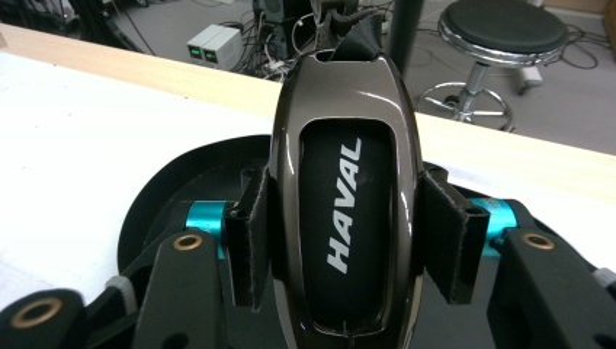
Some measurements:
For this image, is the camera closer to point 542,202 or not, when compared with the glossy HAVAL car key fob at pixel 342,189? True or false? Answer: false
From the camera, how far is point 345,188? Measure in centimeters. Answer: 8.4 cm
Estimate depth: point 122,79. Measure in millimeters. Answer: 403 mm
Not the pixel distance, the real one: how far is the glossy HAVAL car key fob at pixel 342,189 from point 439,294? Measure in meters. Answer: 0.158 m
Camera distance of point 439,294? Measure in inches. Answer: 7.9 in
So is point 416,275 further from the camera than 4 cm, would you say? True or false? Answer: true
